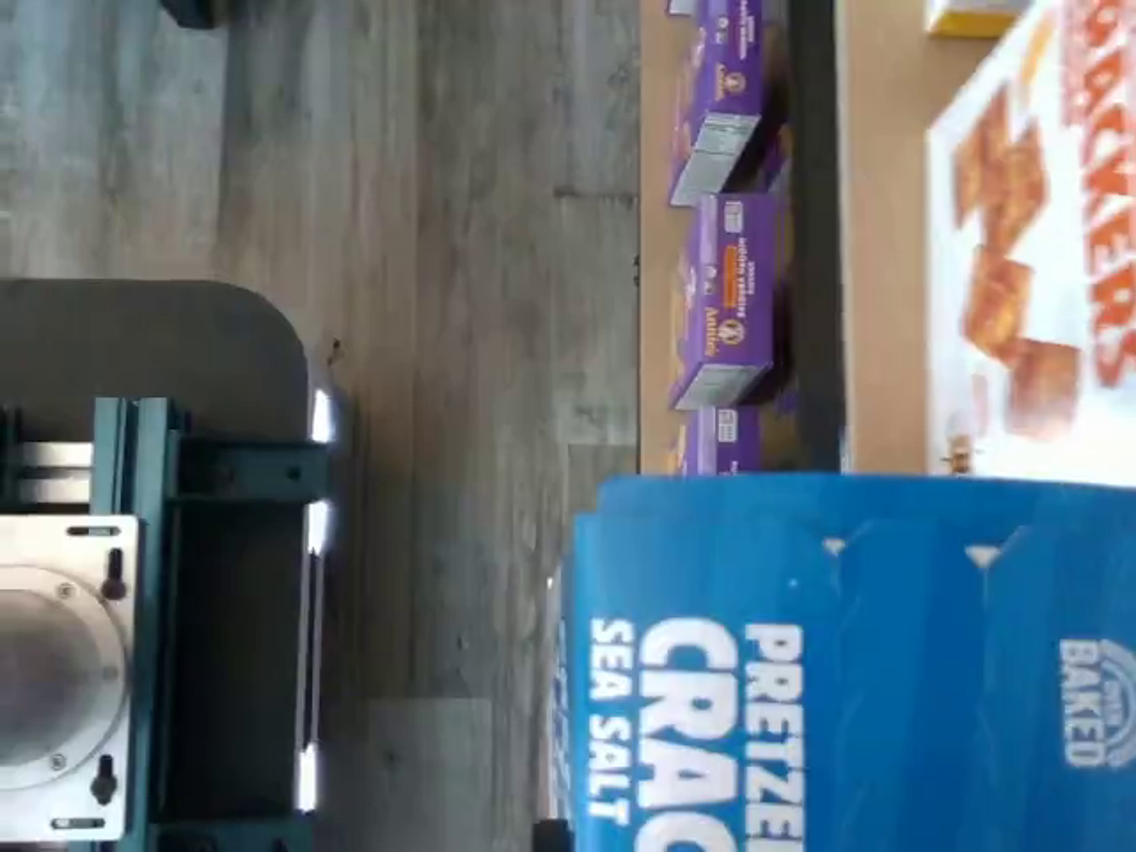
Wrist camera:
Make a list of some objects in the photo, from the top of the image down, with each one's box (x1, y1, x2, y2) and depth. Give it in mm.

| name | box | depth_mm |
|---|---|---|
| yellow and white box | [925, 0, 1136, 485] | 275 |
| purple snack box | [671, 0, 779, 206] | 842 |
| purple snack box | [669, 193, 786, 410] | 811 |
| purple snack box | [669, 406, 761, 476] | 796 |

